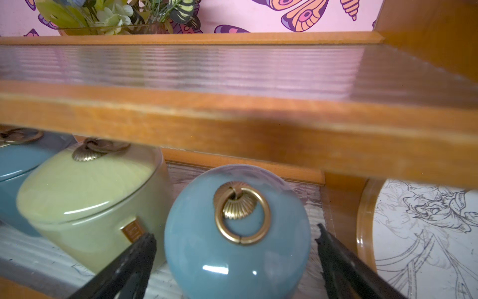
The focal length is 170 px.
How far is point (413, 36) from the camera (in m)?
0.088
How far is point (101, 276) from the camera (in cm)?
6.5
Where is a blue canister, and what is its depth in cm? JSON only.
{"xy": [238, 231], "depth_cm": 7.7}
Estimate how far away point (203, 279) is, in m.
0.072
